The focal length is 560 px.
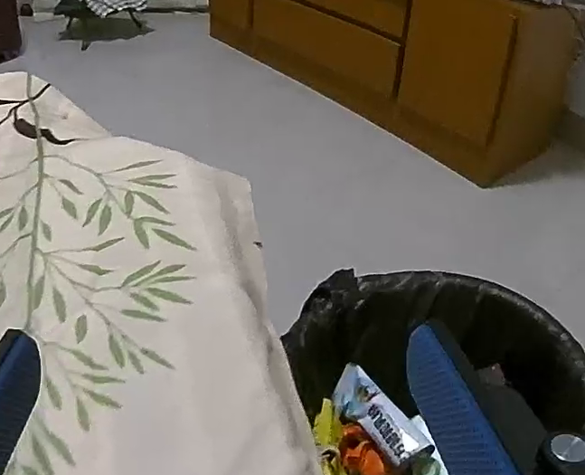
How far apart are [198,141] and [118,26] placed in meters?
1.12

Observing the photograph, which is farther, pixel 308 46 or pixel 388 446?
pixel 308 46

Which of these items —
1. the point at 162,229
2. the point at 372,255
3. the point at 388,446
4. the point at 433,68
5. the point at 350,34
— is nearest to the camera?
the point at 162,229

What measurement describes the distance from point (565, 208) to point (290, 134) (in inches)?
32.81

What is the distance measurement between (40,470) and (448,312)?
1.144 feet

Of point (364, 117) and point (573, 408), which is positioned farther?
point (364, 117)

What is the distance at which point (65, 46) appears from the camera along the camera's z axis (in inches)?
81.45

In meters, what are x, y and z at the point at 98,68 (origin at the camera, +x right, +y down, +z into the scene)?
(-0.720, -0.630, 1.917)

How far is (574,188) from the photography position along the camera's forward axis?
59.86 inches

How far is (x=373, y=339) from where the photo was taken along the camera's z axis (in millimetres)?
446

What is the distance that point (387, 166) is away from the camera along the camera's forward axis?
4.991 feet

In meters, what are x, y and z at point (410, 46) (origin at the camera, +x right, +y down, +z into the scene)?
(0.339, -0.520, 1.455)

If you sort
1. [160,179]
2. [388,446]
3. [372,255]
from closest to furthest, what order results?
[160,179]
[388,446]
[372,255]

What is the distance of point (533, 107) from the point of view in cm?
144.0

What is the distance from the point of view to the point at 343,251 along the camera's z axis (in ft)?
4.04

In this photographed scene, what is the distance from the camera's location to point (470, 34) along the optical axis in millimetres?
1287

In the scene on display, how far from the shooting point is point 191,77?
74.38 inches

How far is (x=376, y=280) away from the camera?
0.45 m

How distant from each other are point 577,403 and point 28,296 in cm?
37.3

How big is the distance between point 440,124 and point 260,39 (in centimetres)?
81.3

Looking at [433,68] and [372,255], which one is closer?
[372,255]

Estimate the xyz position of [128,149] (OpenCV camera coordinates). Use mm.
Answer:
(-112, -60, 365)

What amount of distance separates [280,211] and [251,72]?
824 mm
